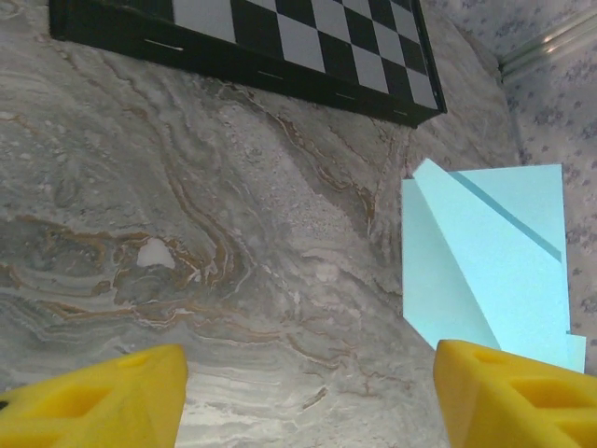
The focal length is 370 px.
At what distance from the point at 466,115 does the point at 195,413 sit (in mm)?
515

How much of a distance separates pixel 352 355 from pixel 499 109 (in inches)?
20.99

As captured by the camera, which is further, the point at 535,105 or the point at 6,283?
the point at 535,105

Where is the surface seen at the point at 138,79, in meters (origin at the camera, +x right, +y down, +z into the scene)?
(-0.107, -0.094, 0.236)

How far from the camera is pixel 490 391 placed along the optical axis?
67 millimetres

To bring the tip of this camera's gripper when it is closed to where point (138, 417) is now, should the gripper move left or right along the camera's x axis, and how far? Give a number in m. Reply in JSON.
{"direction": "left", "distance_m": 0.033}

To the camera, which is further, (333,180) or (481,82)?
(481,82)

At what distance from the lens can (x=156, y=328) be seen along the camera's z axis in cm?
20.6

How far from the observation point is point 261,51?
252 mm

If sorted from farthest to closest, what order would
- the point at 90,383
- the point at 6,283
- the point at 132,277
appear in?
the point at 132,277 > the point at 6,283 > the point at 90,383

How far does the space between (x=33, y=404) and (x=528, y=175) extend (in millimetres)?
240

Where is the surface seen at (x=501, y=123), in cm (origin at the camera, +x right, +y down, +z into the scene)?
(33.0, -16.8, 60.4)

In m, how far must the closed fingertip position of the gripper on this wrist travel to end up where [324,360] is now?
0.191

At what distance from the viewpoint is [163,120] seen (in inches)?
9.42

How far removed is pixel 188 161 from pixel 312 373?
0.172 m

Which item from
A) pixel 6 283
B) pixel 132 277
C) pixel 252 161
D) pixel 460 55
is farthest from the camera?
pixel 460 55

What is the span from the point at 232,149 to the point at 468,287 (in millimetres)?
185

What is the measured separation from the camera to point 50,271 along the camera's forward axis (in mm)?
182

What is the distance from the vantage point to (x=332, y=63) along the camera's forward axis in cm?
29.8

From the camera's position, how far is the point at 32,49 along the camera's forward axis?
0.661ft

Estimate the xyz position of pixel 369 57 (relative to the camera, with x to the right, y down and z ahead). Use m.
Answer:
(0.061, -0.153, 0.334)

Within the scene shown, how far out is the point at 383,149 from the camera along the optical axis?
15.02 inches

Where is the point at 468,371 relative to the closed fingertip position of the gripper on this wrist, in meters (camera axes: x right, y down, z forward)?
(0.033, -0.005, -0.018)

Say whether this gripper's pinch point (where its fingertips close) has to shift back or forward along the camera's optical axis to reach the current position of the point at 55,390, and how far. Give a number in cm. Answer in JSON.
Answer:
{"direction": "back", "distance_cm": 2.5}

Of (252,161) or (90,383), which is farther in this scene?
(252,161)

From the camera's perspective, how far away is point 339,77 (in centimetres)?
29.8

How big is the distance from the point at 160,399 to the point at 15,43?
22.0 cm
